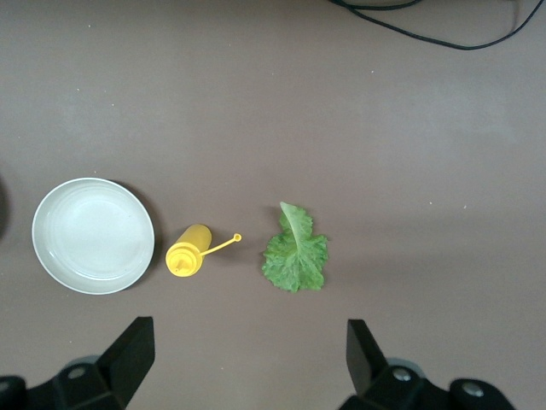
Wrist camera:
If the lettuce leaf were in the middle of the frame, which direction, left or right, would the camera turn to put the yellow squeeze bottle near column 184, row 255 there instead?

left

If a push sent the yellow squeeze bottle near column 184, row 255 sliding away from the lettuce leaf, which direction would it head from the camera's viewpoint, left or right?

left

